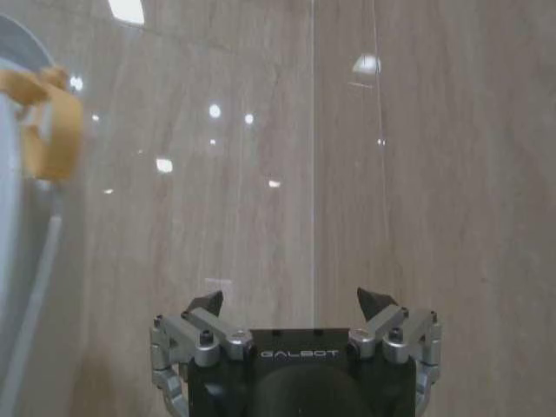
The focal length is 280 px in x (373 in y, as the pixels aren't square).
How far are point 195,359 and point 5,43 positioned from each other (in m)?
0.311

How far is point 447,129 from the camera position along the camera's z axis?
0.210 m

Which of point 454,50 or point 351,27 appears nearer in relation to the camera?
point 454,50

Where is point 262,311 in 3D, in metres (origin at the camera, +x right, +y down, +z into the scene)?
(-0.027, 0.114, 0.440)

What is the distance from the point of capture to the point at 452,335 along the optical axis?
7.53 inches

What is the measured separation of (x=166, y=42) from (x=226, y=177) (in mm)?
259

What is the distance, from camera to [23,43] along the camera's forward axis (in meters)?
0.265

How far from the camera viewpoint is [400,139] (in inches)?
10.47

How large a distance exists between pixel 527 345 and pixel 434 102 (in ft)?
0.476

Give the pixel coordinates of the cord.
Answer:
(48, 121)

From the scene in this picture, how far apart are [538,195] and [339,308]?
252 mm

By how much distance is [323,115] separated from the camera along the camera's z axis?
0.493 metres

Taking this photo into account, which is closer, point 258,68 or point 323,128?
point 323,128

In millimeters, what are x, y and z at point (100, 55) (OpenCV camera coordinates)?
(-339, -227, 520)

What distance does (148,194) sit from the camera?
46.2 centimetres

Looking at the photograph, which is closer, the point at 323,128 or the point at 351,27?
the point at 351,27

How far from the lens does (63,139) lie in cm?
17.9

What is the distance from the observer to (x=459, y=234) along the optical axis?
192 millimetres
